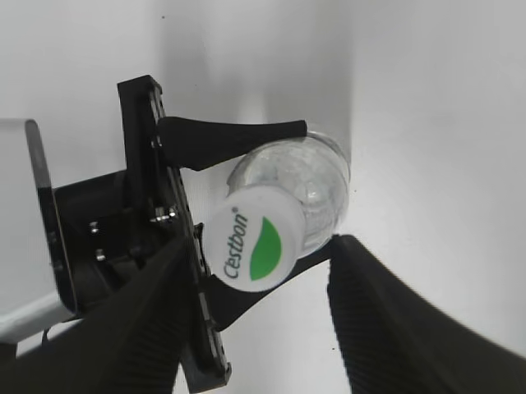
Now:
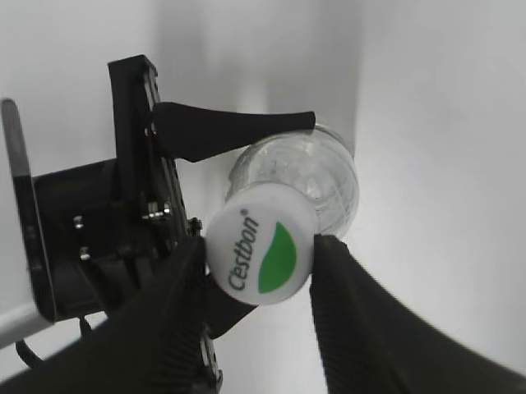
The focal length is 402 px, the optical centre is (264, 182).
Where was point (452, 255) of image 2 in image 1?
[448, 251]
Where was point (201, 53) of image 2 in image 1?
[203, 69]
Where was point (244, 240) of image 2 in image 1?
[236, 234]
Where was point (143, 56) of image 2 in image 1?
[149, 76]
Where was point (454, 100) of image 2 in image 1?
[441, 103]
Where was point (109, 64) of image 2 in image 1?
[118, 84]
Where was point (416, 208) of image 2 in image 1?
[411, 206]
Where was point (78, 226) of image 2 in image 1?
[94, 230]
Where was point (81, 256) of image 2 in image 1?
[97, 257]
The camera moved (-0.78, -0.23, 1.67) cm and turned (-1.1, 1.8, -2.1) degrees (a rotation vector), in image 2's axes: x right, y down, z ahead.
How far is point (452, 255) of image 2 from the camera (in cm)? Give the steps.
In image 1: (448, 251)
Lens distortion: small
Without the rotation = (448, 251) rotated by (1.1, -1.8, 2.1) degrees = (430, 249)
Shift in x = 430 - 452 = -22 px
Pixels from centre = 430 - 264 = 166 px
Depth = (focal length * move right - pixels from centre * move ahead) / shift = (402 * (-0.78) - 166 * 1.67) / (-22) = (-313.56 - 277.22) / (-22) = -590.78 / (-22) = 26.9 cm
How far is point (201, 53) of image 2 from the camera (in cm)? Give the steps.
In image 1: (203, 69)
Lens distortion: small
Without the rotation = (203, 69) rotated by (1.1, -1.8, 2.1) degrees = (194, 58)
Shift in x = 194 - 201 = -7 px, too small to triangulate
Depth by eye: about 28.1 cm
